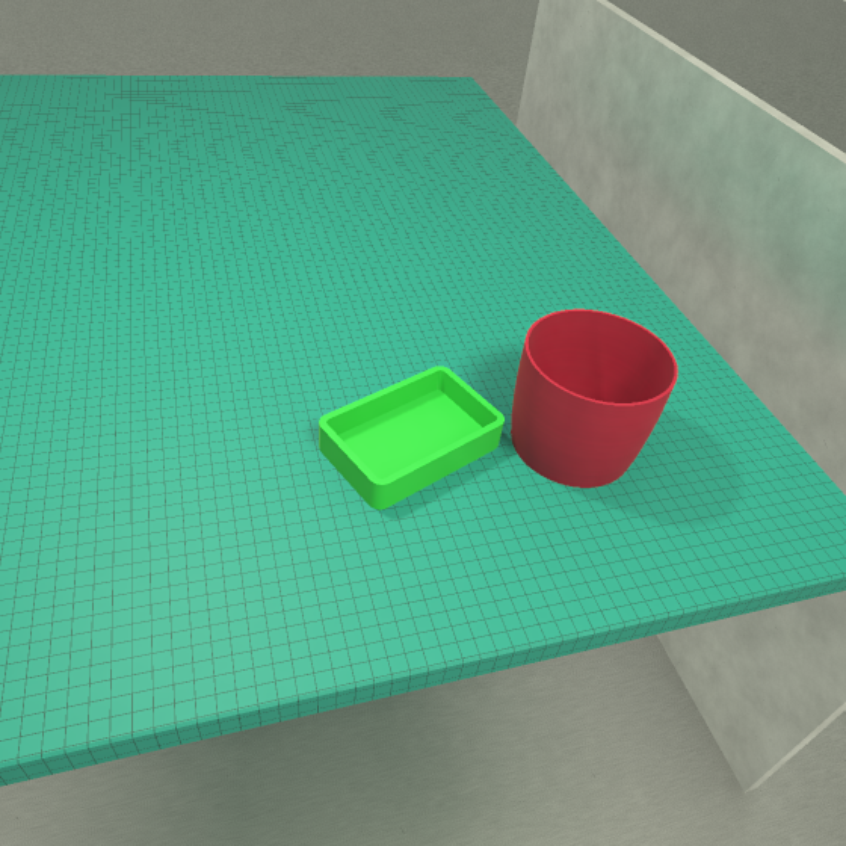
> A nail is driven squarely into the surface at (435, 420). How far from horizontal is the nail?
Approximately 90°
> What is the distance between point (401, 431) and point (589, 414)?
Approximately 0.181 meters
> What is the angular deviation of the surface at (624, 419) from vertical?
Approximately 1°
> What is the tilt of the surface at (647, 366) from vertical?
Approximately 1°
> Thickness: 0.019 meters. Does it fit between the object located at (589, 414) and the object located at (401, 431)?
No
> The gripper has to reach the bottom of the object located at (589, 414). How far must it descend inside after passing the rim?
Approximately 0.106 meters
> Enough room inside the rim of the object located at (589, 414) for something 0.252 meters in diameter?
No
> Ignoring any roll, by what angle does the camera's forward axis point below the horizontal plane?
Approximately 44°
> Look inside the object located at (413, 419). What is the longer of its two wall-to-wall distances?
Approximately 0.136 meters
